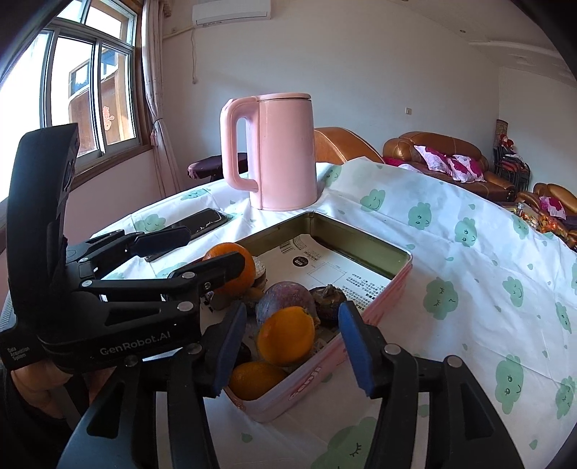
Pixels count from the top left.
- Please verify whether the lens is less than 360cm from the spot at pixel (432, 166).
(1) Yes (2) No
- 1
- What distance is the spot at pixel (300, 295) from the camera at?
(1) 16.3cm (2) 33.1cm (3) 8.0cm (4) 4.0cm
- 1
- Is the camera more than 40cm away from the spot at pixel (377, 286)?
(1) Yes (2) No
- 2
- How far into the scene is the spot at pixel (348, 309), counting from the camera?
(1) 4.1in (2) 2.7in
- 1
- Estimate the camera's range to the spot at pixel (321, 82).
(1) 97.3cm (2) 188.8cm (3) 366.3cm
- 2
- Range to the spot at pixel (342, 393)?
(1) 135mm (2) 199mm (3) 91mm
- 1
